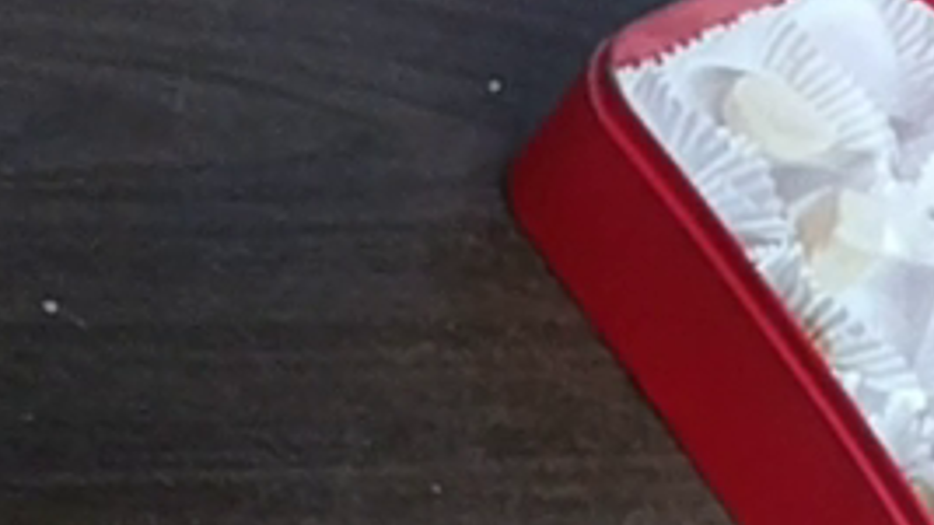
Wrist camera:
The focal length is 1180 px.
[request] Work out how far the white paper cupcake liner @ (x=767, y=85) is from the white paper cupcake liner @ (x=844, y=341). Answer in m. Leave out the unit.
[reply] 0.09
